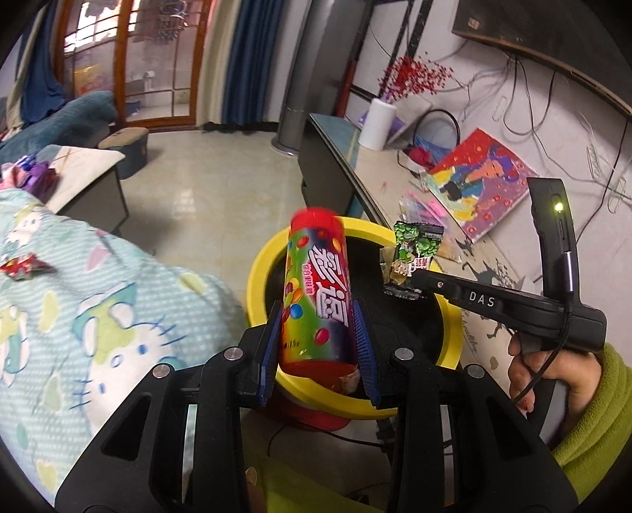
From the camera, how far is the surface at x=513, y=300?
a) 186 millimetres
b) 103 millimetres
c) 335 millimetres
b
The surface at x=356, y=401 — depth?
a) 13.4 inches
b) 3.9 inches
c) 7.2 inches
c
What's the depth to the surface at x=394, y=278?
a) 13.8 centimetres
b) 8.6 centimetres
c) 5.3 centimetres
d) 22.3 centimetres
d
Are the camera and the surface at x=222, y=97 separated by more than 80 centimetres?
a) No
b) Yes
b
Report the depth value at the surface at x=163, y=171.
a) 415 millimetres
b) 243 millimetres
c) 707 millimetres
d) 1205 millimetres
d
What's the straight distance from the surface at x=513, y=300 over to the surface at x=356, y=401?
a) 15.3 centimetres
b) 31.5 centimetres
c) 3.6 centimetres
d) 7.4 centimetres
a
